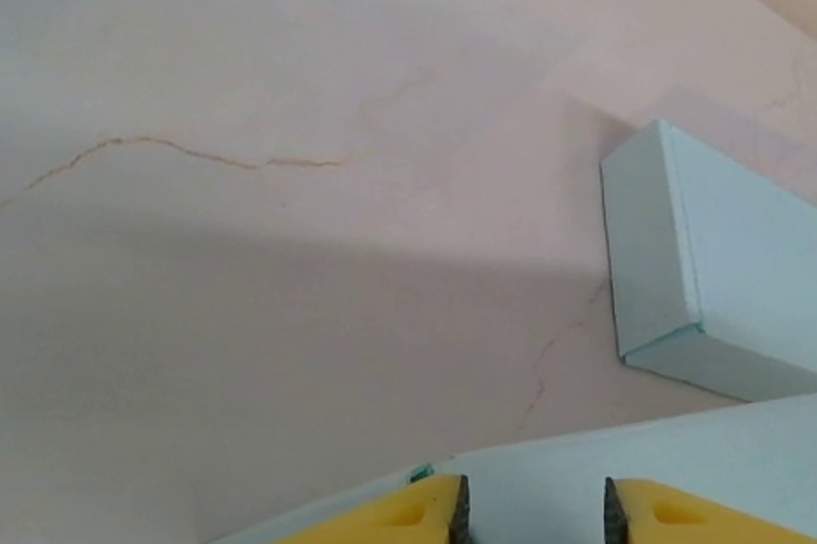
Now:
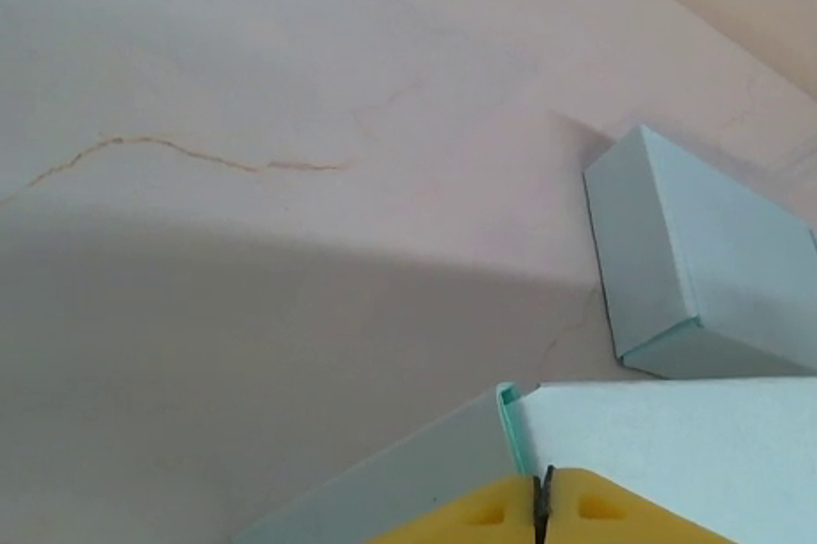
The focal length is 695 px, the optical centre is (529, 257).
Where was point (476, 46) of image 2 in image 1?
[496, 32]
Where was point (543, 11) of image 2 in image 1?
out of view
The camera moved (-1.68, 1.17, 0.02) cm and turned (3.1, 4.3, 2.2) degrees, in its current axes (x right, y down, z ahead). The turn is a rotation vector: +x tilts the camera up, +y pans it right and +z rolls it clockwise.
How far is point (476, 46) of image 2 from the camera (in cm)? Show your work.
Same point in image 1: (496, 32)
Lens distortion: small
Corrected for the turn = (496, 32) rotated by (-3.1, -4.3, -2.2) degrees = (437, 74)
Parallax in x = 437 - 476 = -39 px
Pixels from centre = 437 - 529 = -92 px
Depth = (focal length * move right - pixels from centre * move ahead) / parallax = (695 * (-1.68) - (-92) * 0.02) / (-39) = (-1167.6 - (-1.84)) / (-39) = -1165.76 / (-39) = 29.9 cm
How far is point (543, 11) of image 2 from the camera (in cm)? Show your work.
Same point in image 1: out of view, so can't triangulate
Estimated depth ~ 35.2 cm
